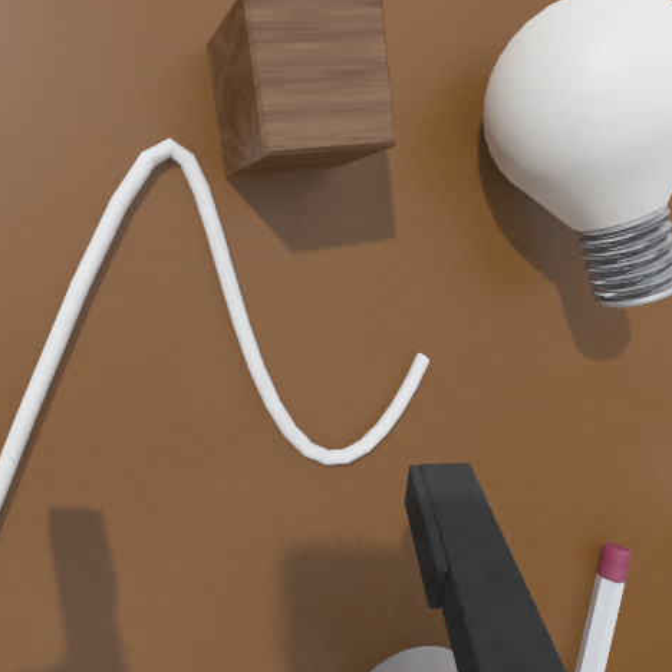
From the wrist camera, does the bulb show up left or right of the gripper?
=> Right.
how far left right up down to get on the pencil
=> Right by 13.9 centimeters and down by 13.0 centimeters.
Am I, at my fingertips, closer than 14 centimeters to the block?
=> Yes.
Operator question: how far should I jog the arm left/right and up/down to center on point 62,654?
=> Left by 4.4 centimeters and down by 7.7 centimeters.
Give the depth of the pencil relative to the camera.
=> About 22.6 centimeters.
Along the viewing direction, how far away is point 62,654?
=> About 16.0 centimeters.
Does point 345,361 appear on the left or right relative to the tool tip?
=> Right.
